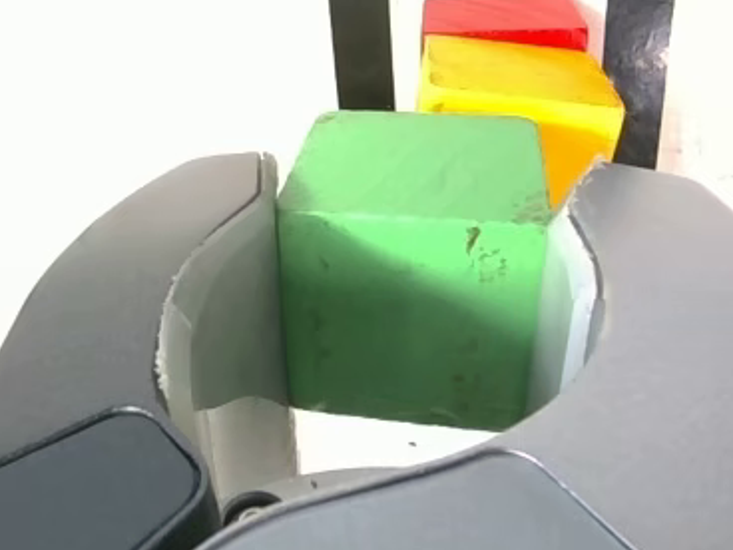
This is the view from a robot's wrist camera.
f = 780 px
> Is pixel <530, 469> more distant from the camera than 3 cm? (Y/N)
Y.
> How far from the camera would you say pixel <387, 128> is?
12.7 cm.
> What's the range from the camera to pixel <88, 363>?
7.8 cm.
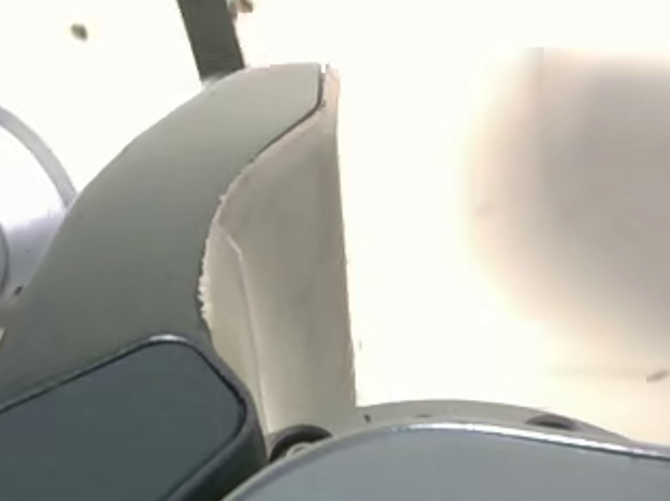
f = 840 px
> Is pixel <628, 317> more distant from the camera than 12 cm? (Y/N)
Y.
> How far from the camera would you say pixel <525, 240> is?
27.2 cm.
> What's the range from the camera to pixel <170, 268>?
8.2 cm.
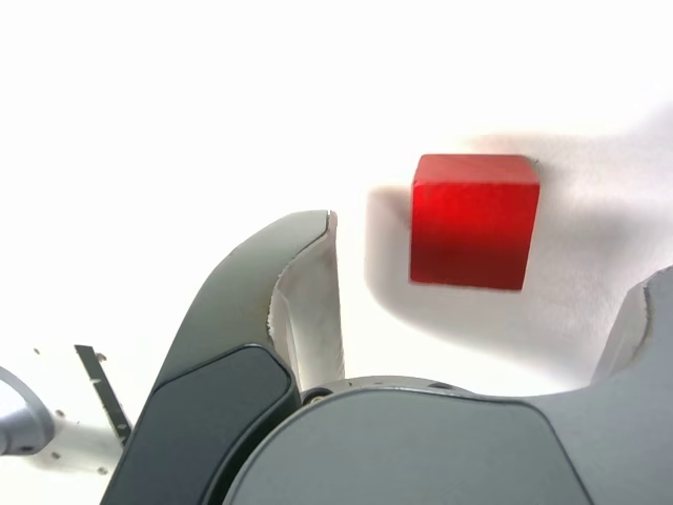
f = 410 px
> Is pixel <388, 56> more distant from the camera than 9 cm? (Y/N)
Y.
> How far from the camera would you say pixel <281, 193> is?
19.8 cm.
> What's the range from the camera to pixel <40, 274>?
27.2 cm.
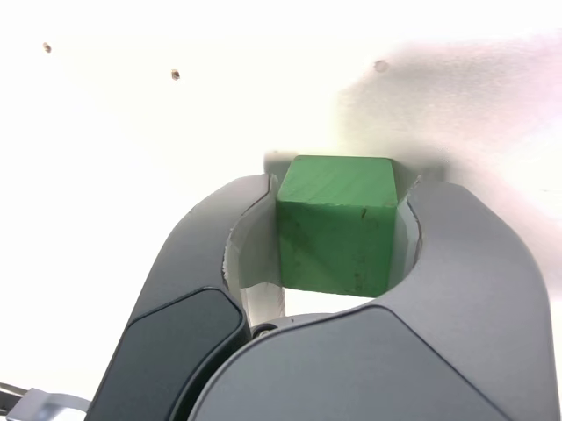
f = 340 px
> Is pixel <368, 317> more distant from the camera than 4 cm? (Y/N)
Y.
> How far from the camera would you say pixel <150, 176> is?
16.9 cm.
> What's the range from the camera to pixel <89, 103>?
15.4 cm.
